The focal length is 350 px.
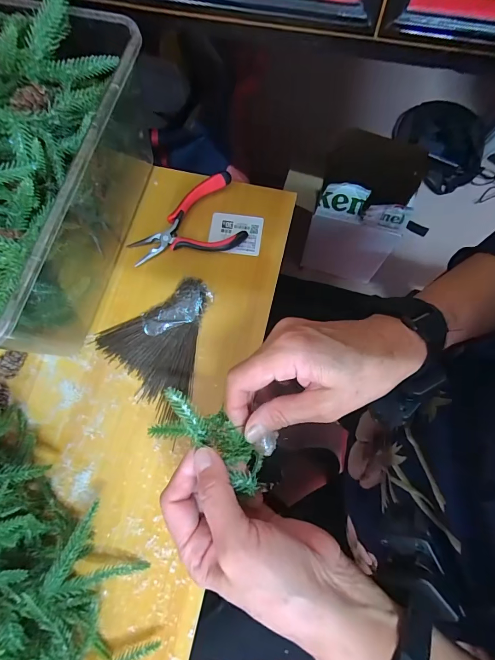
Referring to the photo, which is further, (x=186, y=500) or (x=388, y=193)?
(x=388, y=193)

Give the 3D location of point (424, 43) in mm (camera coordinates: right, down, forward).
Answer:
(140, -226, 272)

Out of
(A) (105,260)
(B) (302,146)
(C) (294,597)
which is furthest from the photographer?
(B) (302,146)

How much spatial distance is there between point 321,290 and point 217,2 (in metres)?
0.336

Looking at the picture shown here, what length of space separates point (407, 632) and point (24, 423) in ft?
1.153

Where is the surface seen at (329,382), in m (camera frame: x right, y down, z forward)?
(0.051, 0.032, 0.215)

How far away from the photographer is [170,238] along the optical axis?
38.4cm

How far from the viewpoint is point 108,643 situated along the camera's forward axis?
29.3 centimetres

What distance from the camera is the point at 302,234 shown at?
776 mm

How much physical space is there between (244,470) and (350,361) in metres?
0.098

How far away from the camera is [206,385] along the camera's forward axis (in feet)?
1.156

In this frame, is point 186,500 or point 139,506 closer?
point 186,500

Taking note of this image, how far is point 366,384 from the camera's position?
216 millimetres

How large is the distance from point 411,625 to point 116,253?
0.399 metres

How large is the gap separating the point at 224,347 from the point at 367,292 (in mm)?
658

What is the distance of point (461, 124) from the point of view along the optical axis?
108.0cm

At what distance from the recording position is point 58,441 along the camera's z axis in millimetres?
338

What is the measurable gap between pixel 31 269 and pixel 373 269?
77.2 centimetres

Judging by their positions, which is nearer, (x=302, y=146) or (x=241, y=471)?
(x=241, y=471)

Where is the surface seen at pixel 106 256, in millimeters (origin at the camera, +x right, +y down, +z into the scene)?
(-159, -83, 387)

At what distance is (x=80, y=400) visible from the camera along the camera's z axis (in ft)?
1.144

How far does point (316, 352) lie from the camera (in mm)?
214

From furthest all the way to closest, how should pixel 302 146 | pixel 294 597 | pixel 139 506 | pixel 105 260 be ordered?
pixel 302 146, pixel 105 260, pixel 139 506, pixel 294 597
